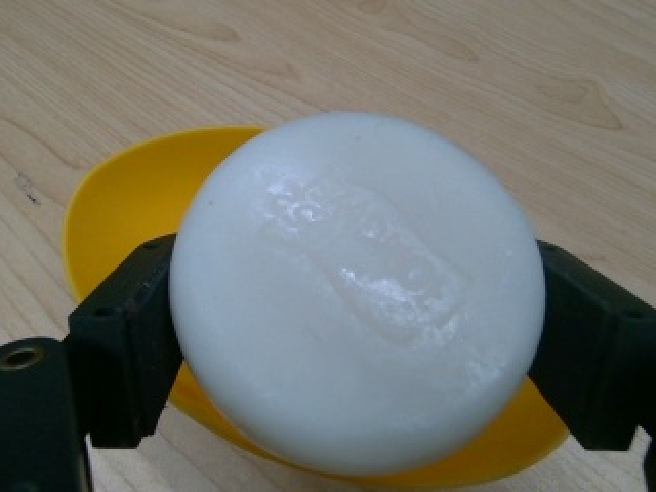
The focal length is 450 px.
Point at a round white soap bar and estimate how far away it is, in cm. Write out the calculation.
Position in the image: (357, 281)
Opposite edges: (224, 162), (485, 423)
Size in pixels = sqrt((485 - 224)^2 + (423 - 162)^2) = 369 px
Real size: about 5.7 cm
Distance from the camera = focal length * real size / size in pixels = 450 * 5.7 / 369 = 7.0 cm
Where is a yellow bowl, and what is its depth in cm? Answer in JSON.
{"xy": [134, 195], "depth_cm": 12.2}
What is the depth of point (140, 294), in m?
0.070
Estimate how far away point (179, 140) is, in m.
0.121
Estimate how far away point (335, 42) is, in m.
0.209
